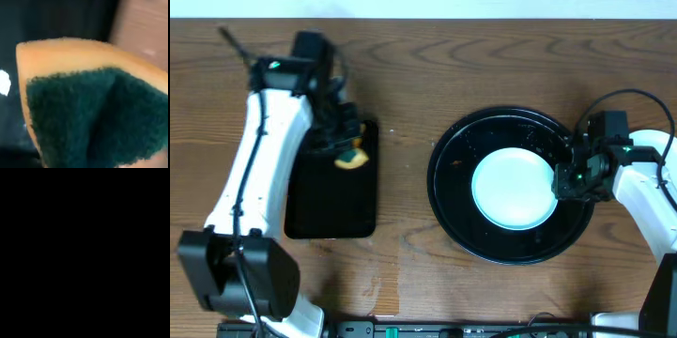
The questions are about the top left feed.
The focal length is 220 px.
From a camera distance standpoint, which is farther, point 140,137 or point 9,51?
point 9,51

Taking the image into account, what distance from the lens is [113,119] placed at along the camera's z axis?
7.1 centimetres

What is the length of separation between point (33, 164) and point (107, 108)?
9.96 inches

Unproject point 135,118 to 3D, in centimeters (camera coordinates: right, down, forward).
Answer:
(1.7, 1.1, 7.2)

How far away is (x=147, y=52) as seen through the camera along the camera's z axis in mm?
265

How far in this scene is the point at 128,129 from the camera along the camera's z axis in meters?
0.07

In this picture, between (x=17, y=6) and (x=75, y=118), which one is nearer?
(x=75, y=118)

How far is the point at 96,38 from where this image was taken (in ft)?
0.79

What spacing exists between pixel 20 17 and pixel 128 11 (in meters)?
0.12

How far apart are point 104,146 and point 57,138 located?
0.052 feet

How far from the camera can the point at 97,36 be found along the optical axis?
0.24 metres

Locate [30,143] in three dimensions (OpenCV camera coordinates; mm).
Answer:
(-69, 77, 281)

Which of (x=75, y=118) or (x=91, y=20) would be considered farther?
(x=91, y=20)

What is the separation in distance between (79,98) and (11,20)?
0.18 m

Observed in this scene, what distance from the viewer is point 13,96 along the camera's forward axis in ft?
0.82

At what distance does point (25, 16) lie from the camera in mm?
220

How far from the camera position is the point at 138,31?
253 mm

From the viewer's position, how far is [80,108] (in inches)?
2.61

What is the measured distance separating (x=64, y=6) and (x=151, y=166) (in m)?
0.27

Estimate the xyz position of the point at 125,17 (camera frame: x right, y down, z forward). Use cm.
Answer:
(4.5, -7.3, 24.5)

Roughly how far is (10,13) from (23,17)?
0.51 inches
